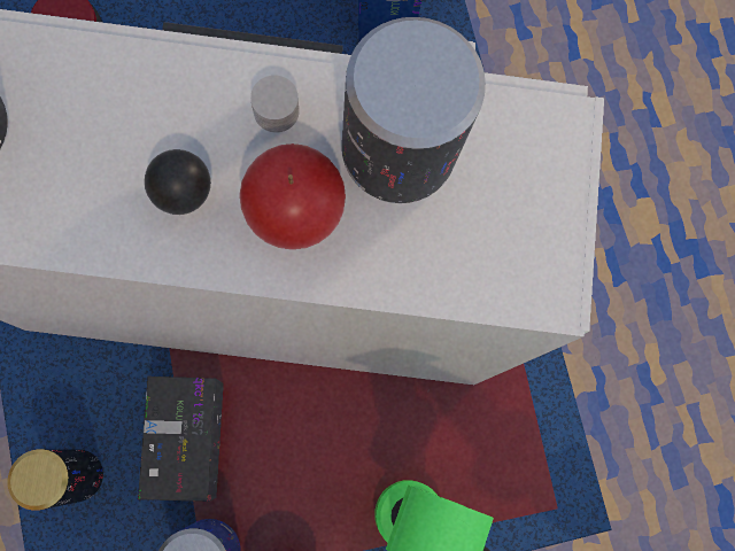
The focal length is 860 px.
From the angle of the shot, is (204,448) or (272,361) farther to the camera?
(272,361)

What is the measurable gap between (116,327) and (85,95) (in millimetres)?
295

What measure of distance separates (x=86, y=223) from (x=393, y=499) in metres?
0.467

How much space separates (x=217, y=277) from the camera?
53.4 centimetres

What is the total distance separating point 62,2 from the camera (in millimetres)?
890

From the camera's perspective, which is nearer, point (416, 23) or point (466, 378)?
point (416, 23)

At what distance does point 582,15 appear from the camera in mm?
2011

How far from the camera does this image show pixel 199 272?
53.4 cm

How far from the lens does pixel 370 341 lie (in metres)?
0.680

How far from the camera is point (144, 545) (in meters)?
0.882

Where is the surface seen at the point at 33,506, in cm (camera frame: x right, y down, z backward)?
(-29.4, 20.4, -75.8)

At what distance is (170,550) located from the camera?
2.513ft

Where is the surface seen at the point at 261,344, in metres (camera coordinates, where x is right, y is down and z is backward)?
(-0.098, 0.064, -0.793)

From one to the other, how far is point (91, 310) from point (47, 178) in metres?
0.178

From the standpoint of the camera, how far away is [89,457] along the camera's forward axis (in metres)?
0.863

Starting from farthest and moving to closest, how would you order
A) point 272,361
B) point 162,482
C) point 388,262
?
point 272,361, point 162,482, point 388,262

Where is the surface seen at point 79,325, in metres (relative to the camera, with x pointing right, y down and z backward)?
(-0.271, 0.047, -0.810)

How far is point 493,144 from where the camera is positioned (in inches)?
22.08

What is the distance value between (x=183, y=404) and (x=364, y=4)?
459 millimetres

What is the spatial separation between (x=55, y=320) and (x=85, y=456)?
15.0 centimetres

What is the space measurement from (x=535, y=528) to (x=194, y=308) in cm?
48.4

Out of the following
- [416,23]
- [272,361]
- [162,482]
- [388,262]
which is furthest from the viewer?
[272,361]

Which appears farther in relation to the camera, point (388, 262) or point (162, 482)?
point (162, 482)
